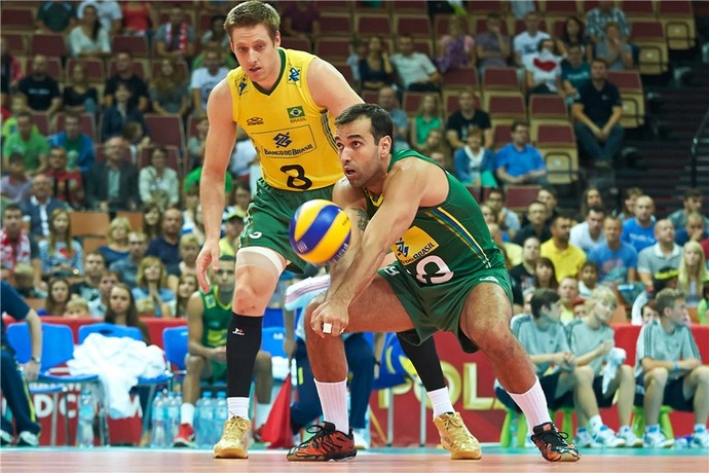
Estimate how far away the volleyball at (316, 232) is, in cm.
545.3
